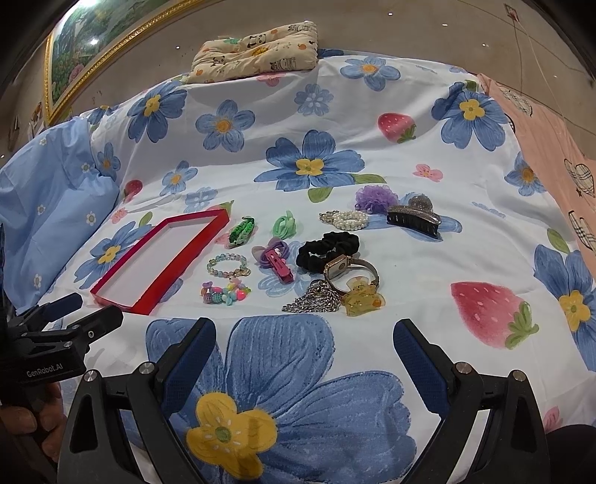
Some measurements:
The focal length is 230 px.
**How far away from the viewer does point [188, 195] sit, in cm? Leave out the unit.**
59.2

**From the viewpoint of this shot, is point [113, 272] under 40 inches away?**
Yes.

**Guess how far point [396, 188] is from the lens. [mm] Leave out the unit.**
444

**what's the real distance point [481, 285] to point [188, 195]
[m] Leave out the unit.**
0.699

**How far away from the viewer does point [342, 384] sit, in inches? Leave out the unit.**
6.3

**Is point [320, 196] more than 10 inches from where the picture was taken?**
Yes.

